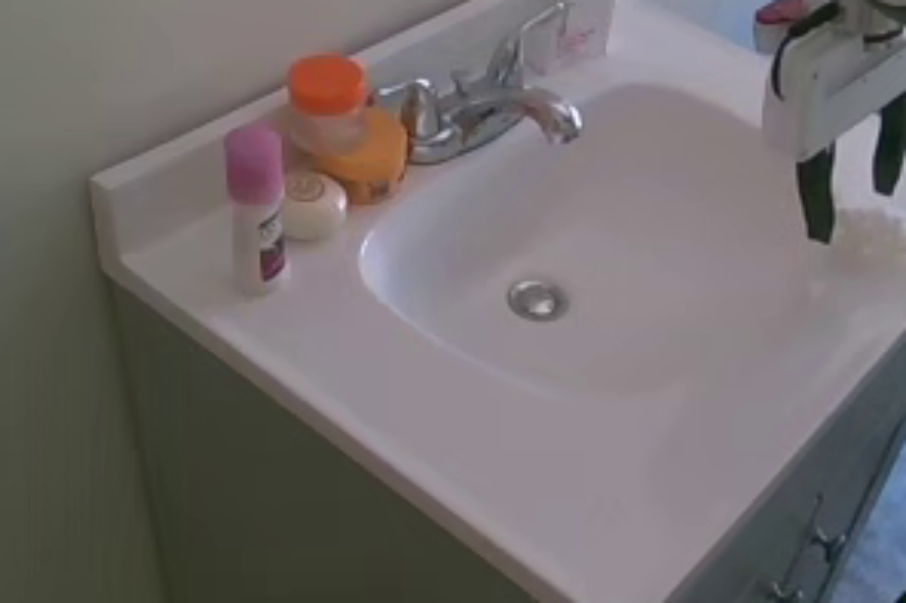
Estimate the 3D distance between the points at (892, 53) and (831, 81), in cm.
7.3
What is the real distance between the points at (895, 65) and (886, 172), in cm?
11.2
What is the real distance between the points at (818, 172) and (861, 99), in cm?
6.1
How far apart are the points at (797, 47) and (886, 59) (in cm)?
9.9
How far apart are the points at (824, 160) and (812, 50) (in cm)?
9.6
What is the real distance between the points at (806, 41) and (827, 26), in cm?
2.5
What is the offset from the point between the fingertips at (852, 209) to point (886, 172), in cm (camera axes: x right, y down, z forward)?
3.0, -3.1, 1.0
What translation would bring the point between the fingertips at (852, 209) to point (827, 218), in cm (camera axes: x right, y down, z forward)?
-2.9, 1.1, -4.7
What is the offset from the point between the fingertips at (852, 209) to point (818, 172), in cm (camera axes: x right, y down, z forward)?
-4.1, -2.2, -7.4
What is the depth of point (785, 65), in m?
0.816
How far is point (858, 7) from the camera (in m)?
0.822
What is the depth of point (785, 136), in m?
0.843
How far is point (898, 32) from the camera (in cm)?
85.2
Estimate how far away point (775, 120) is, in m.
0.843
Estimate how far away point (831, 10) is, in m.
0.831
